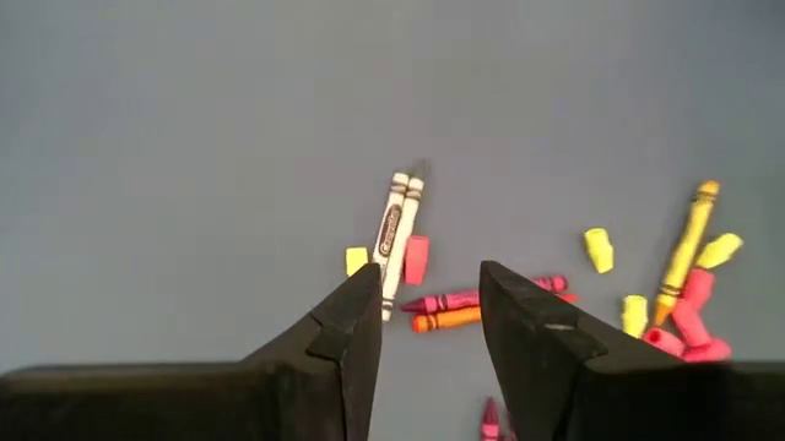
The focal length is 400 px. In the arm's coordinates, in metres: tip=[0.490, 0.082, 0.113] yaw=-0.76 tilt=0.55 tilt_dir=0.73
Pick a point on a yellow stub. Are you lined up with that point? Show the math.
Yellow stub: pixel (718, 251)
Going straight down, the gripper lands at: (401, 292)
Error right in the picture: about 0.182 m
Error up in the picture: about 0.023 m
Picture right, in the arm's axes = (cos(yaw), sin(yaw)) = (cos(-0.76), sin(-0.76)) = (0.725, -0.689)
Picture up, in the arm's axes = (-sin(yaw), cos(yaw)) = (0.689, 0.725)
Move = error right * picture right + error up * picture up = 0.182 * (0.725, -0.689) + 0.023 * (0.689, 0.725) = (0.148, -0.109) m
New position = tip + move = (0.490, 0.082) + (0.148, -0.109) = (0.638, -0.027) m
Length of the move = sqrt(0.148^2 + (-0.109)^2) = 0.184 m
Lined up (within 0.02 m)? 0.184 >= 0.02, so no
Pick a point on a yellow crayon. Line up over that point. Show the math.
Yellow crayon: pixel (707, 194)
Going straight down, the gripper lands at: (401, 292)
Error right in the picture: about 0.180 m
Error up in the picture: about 0.057 m
Picture right, in the arm's axes = (cos(yaw), sin(yaw)) = (cos(-0.76), sin(-0.76)) = (0.725, -0.689)
Picture up, in the arm's axes = (-sin(yaw), cos(yaw)) = (0.689, 0.725)
Move = error right * picture right + error up * picture up = 0.180 * (0.725, -0.689) + 0.057 * (0.689, 0.725) = (0.170, -0.083) m
New position = tip + move = (0.490, 0.082) + (0.170, -0.083) = (0.660, -0.001) m
Length of the move = sqrt(0.170^2 + (-0.083)^2) = 0.189 m
Lined up already (within 0.02 m)? 0.189 >= 0.02, so no
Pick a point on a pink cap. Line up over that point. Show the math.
Pink cap: pixel (664, 337)
Going straight down, the gripper lands at: (401, 292)
Error right in the picture: about 0.144 m
Error up in the picture: about -0.024 m
Picture right, in the arm's axes = (cos(yaw), sin(yaw)) = (cos(-0.76), sin(-0.76)) = (0.725, -0.689)
Picture up, in the arm's axes = (-sin(yaw), cos(yaw)) = (0.689, 0.725)
Move = error right * picture right + error up * picture up = 0.144 * (0.725, -0.689) + (-0.024) * (0.689, 0.725) = (0.088, -0.117) m
New position = tip + move = (0.490, 0.082) + (0.088, -0.117) = (0.578, -0.035) m
Length of the move = sqrt(0.088^2 + (-0.117)^2) = 0.146 m
Lined up already (within 0.02 m)? 0.146 >= 0.02, so no
